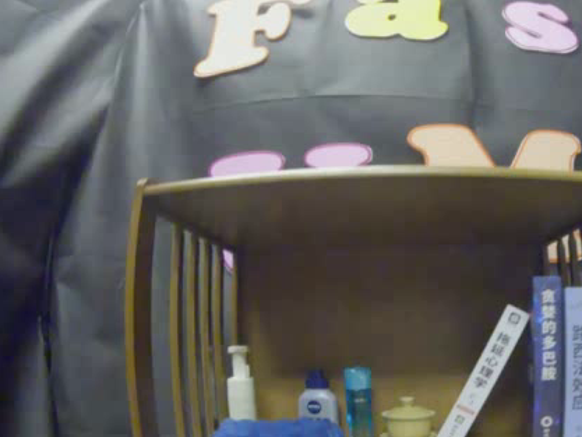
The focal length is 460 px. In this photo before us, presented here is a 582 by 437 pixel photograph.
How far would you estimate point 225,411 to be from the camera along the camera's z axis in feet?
2.159

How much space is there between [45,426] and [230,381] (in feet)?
1.389

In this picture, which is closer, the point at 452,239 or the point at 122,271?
the point at 452,239

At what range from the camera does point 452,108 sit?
35.92 inches

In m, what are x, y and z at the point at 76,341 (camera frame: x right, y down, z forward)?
(-0.436, 0.231, 0.803)

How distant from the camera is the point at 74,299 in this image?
835 millimetres

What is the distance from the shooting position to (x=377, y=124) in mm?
921

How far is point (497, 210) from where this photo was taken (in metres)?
0.552

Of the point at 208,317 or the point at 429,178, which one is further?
the point at 208,317

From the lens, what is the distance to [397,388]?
2.311 feet

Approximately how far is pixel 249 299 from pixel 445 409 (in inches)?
16.28

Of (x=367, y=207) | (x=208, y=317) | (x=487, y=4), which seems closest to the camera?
(x=367, y=207)

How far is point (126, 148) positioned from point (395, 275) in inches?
26.31

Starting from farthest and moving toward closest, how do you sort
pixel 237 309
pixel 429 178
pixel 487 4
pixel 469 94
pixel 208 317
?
pixel 487 4
pixel 469 94
pixel 237 309
pixel 208 317
pixel 429 178

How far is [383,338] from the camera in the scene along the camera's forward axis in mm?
741

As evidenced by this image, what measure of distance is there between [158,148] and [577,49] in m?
1.040

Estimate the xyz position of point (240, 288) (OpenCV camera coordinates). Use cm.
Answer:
(-9.2, 13.8, 81.7)

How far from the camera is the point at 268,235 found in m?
0.717

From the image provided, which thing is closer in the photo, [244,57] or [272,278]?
[272,278]

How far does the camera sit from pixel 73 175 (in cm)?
92.9

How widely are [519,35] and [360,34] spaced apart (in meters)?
0.393

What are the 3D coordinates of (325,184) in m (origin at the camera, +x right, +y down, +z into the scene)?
(0.036, -0.042, 0.501)

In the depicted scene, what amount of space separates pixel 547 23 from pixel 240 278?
1.070 metres
